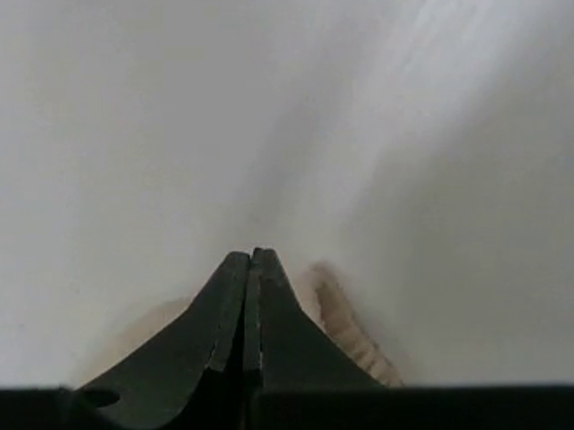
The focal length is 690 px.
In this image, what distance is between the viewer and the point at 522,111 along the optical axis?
194 mm

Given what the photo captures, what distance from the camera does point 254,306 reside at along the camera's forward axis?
110 millimetres

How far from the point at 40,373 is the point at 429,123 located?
20.4cm

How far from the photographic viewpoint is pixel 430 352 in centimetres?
23.0

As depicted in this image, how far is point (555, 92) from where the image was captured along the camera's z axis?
190 millimetres

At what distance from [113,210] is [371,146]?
10.4cm

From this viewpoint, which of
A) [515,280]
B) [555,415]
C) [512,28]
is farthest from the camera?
[515,280]

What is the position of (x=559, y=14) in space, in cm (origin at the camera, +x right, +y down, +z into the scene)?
(7.4, -5.4, 18.2)

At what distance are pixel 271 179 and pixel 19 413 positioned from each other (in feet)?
0.648

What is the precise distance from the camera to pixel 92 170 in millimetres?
256

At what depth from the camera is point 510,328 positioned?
21.7 centimetres

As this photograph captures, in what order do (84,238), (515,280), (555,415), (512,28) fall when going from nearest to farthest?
(555,415) → (512,28) → (515,280) → (84,238)

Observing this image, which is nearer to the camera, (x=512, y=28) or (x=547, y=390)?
(x=547, y=390)

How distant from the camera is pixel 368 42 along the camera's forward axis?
0.666 feet

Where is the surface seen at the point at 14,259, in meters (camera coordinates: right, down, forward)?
(-0.114, 0.018, 0.285)

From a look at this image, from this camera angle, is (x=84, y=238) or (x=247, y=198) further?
(x=84, y=238)

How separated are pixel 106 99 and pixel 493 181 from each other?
13.5cm

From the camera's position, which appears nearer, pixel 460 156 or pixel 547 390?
pixel 547 390

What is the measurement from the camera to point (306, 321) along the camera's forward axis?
0.104 metres

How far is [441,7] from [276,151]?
6.9 cm

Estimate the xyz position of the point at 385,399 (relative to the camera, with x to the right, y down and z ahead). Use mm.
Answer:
(5, 9, 34)

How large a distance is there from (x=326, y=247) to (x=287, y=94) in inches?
2.07

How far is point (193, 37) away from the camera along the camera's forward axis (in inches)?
8.77
